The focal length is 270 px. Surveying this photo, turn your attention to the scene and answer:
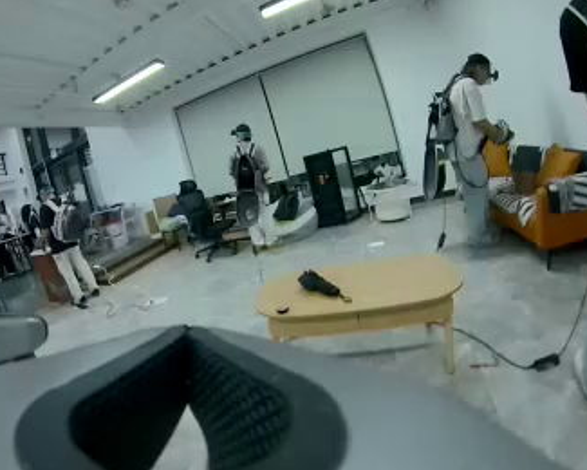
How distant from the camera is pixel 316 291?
141.2 centimetres

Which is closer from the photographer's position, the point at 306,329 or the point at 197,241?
the point at 306,329

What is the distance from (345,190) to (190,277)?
2473 millimetres

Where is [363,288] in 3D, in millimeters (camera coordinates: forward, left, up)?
(1367, -338, -252)

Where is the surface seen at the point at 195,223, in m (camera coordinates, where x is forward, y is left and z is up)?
(3.746, 1.378, 0.153)

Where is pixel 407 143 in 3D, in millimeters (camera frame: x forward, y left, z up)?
(4059, -1735, 1283)

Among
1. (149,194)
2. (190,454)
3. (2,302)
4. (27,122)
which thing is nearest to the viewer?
(190,454)

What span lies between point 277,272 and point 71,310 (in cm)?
252.2

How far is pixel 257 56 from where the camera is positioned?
384.3 cm

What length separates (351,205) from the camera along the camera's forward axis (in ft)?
13.642

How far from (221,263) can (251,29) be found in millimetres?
3263

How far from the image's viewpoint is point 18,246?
3414 millimetres

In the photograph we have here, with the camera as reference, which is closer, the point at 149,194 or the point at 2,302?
the point at 2,302

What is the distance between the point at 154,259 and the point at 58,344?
2437 millimetres

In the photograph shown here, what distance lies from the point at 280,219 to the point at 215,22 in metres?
2.844

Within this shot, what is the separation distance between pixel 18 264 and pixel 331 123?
20.357 feet

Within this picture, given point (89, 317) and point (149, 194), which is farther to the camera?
point (149, 194)

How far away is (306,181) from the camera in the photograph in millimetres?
4581

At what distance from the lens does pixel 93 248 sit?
14.464ft

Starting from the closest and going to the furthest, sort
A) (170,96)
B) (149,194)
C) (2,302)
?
(2,302) < (170,96) < (149,194)

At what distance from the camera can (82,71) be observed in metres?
2.313

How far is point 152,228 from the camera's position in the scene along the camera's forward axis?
4.922 meters

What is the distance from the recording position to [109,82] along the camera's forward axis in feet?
9.172
